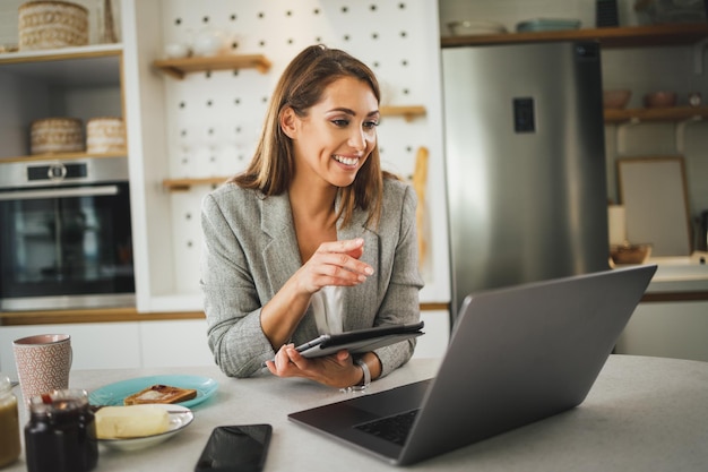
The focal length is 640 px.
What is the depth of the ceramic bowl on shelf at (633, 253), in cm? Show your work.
Edges: (609, 254), (650, 252)
Real size ≈ 19.0 cm
Size in pixels = √((650 - 609)² + (254 - 252)²) = 41 px
Depth = focal length · real size / size in pixels = 640 · 19.0 / 41 = 296.6 cm
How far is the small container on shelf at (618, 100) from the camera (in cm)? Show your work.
Edges: (603, 96), (630, 96)
Real size ≈ 13.9 cm
Size in pixels = 630 - 603 = 27 px
Depth = focal length · real size / size in pixels = 640 · 13.9 / 27 = 329.5 cm
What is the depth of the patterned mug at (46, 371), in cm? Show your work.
Edges: (26, 336), (26, 407)
Real size ≈ 12.1 cm
Size in pixels = 407 - 336 = 71 px
Depth = focal length · real size / size in pixels = 640 · 12.1 / 71 = 109.1 cm
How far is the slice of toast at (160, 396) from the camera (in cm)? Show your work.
Edges: (125, 398), (196, 396)
Real size ≈ 12.0 cm
Size in pixels = √((196 - 125)² + (398 - 396)²) = 71 px
Depth = focal length · real size / size in pixels = 640 · 12.0 / 71 = 108.2 cm
